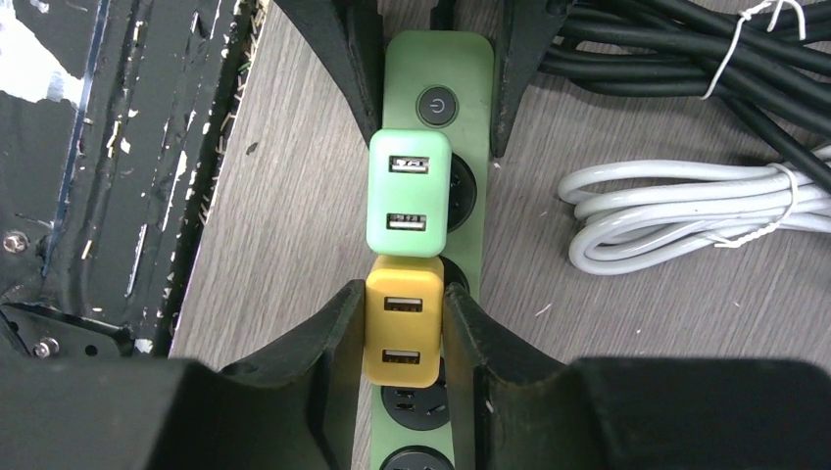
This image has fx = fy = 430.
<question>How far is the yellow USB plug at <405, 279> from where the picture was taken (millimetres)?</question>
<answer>136 millimetres</answer>
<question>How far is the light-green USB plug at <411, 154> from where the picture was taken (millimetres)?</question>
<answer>132 millimetres</answer>
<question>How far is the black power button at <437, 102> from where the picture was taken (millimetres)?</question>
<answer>173 millimetres</answer>
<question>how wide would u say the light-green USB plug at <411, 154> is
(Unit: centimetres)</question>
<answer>2.5 centimetres</answer>
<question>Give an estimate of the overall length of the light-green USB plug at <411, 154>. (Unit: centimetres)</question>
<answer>3.9 centimetres</answer>
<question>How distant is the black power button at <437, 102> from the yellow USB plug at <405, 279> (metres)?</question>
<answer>0.079 metres</answer>
